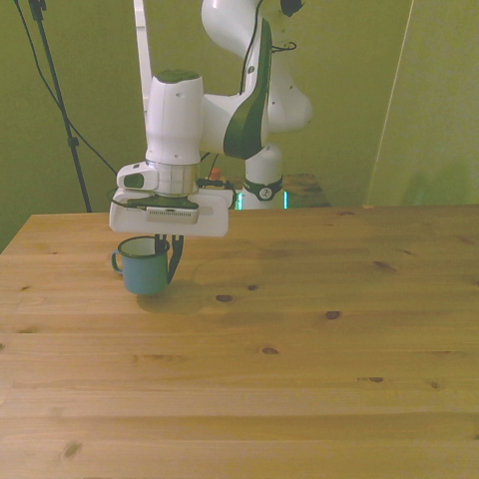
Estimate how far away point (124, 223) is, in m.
0.645
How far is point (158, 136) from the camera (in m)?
0.576
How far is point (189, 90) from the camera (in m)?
0.555
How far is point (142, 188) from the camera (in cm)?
60.7
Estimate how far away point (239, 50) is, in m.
0.706
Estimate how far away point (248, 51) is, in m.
0.665
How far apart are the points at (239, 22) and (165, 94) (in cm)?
23.1
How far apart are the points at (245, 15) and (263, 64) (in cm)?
9.8
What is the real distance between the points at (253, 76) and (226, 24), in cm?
12.0
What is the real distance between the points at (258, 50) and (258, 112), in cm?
12.4
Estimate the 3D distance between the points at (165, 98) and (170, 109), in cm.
1.6
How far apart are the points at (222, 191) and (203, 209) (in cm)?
4.4
